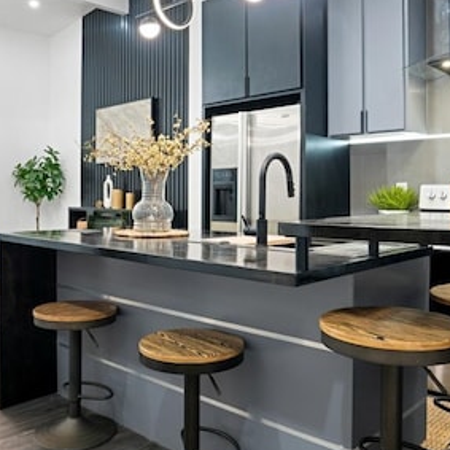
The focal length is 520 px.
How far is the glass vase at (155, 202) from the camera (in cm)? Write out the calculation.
Endpoints: (153, 173), (153, 233)
Actual span ≈ 30.2 cm
Span in the image = 233 - 173 = 60 px
Depth = focal length · actual span / span in the image = 520 · 30.2 / 60 = 261.7 cm
